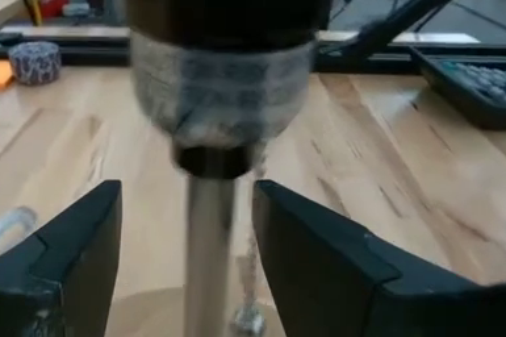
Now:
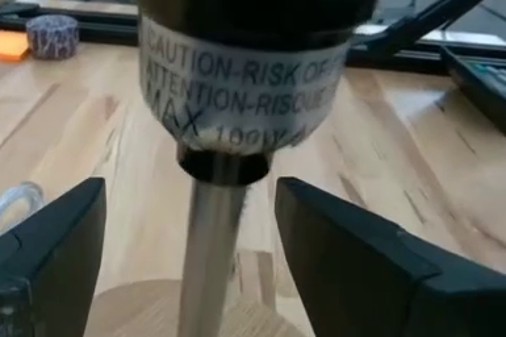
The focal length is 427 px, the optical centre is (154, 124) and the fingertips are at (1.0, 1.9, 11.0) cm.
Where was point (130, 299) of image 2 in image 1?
[138, 309]
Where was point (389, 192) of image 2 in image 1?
[366, 190]
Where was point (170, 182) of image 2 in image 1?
[152, 195]
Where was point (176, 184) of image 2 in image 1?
[159, 197]
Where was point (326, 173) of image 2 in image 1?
[305, 174]
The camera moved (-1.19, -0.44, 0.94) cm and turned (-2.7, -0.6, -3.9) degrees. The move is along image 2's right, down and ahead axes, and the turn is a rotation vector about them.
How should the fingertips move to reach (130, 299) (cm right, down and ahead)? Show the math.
In image 1: (138, 309)
Lens distortion: small
Corrected for the turn = (138, 309) rotated by (2.7, 0.6, 3.9) degrees = (131, 284)
Shift in y = 284 - 299 = -15 px
Pixels from centre = 284 - 124 = 160 px
Depth = (focal length * move down - pixels from centre * move ahead) / shift = (427 * (-0.44) - 160 * 0.94) / (-15) = (-187.88 - 150.4) / (-15) = -338.28 / (-15) = 22.6 cm
Right of the camera = (x - centre x) * depth / focal length = (130 - 154) * 22.6 / 427 = -1.3 cm
Down from the camera = (y - centre y) * depth / focal length = (299 - 124) * 22.6 / 427 = 9.3 cm
From the fingertips = (right, down, depth) - fingertips = (-1.3, 9.3, 22.6) - (1.0, 1.9, 11.0) = (-2.3, 7.4, 11.6) cm
Between the fingers? no
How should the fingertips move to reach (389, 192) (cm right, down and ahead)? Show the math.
In image 1: (366, 190)
Lens distortion: small
Corrected for the turn = (366, 190) rotated by (2.7, 0.6, 3.9) degrees = (366, 184)
Shift in x = 366 - 389 = -23 px
Pixels from centre = 366 - 154 = 212 px
Depth = (focal length * move right - pixels from centre * move ahead) / shift = (427 * (-1.19) - 212 * 0.94) / (-23) = (-508.13 - 199.28) / (-23) = -707.41 / (-23) = 30.8 cm
Right of the camera ~ 17.2 cm
Down from the camera ~ 4.9 cm
From the fingertips = (right, down, depth) - fingertips = (17.2, 4.9, 30.8) - (1.0, 1.9, 11.0) = (16.2, 3.0, 19.8) cm
Between the fingers? no
